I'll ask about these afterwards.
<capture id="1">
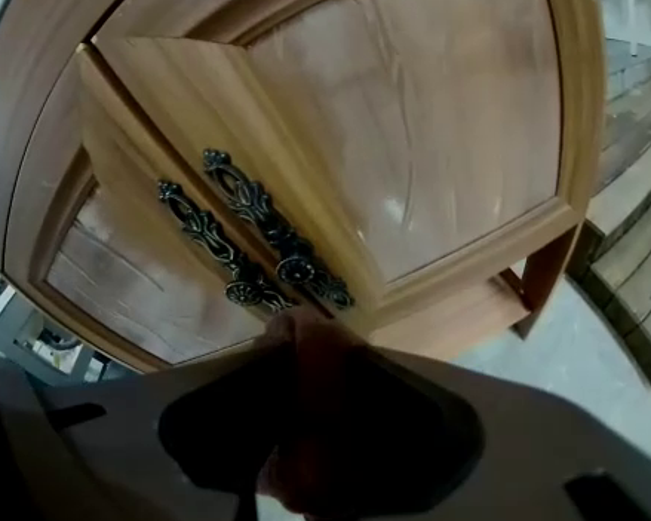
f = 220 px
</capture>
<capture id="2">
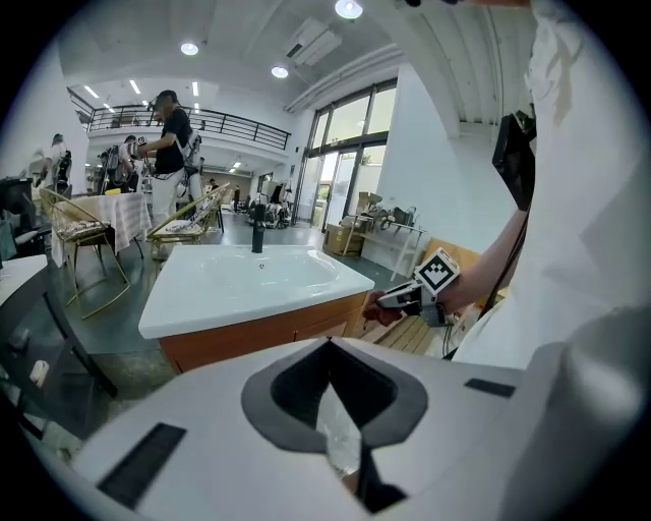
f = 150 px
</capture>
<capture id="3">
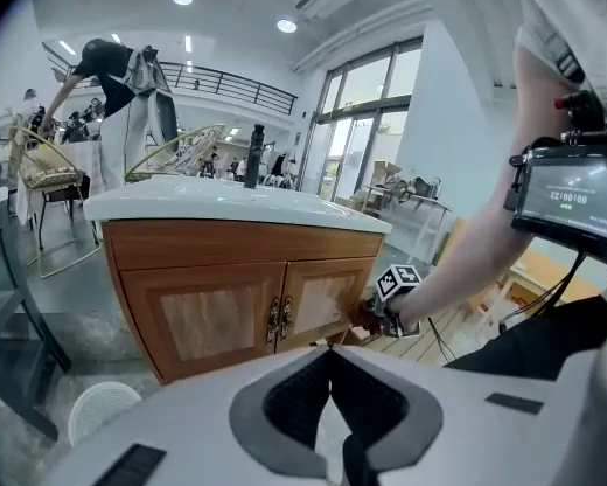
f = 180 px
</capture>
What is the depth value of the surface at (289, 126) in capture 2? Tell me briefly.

451.3 cm or so.

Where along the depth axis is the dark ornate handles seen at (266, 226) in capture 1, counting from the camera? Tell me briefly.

Estimated at 11.6 cm.

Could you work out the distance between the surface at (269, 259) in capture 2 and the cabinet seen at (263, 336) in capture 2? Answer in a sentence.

I'd say 30.9 cm.

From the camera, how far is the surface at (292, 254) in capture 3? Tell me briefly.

Close to 33.3 cm.

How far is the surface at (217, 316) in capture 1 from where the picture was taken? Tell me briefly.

Looks like 17.6 cm.

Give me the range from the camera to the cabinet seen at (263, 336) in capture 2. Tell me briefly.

30.3 cm.

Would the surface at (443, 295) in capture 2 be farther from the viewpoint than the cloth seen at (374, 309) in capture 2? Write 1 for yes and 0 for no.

0

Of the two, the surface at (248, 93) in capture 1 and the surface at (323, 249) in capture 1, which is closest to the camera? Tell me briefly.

The surface at (248, 93) in capture 1, I think.

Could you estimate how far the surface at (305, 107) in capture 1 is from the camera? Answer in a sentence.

I'd estimate 8.2 cm.

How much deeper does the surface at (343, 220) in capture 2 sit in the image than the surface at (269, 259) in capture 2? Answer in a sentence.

I'd say 233.6 cm.

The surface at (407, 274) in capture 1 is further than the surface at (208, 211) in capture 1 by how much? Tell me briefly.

6.0 cm behind.

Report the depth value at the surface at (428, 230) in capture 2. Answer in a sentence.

The surface at (428, 230) in capture 2 sits about 206.1 cm away.

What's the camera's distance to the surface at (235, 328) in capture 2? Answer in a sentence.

The surface at (235, 328) in capture 2 sits about 25.2 cm away.

